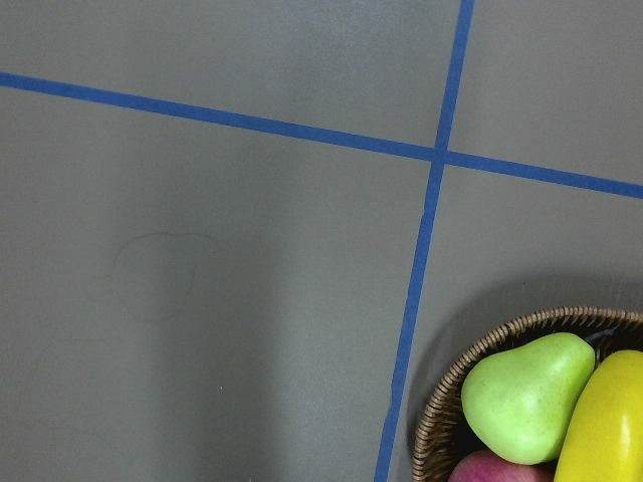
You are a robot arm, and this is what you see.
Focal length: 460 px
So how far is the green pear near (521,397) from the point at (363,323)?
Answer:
Approx. 12.0 centimetres
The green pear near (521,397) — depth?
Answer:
Approx. 28.2 centimetres
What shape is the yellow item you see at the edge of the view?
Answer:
The part in view is long and rounded.
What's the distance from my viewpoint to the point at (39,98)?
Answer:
Approx. 34.6 centimetres
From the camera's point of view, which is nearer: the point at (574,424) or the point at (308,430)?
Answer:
The point at (574,424)
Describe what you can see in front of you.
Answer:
A woven basket holding green, yellow and reddish-pink items, which look like fruit, sits at the lower right of a grey surface crossed by blue lines.
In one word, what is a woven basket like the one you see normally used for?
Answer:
Storage
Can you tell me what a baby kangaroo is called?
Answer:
A joey
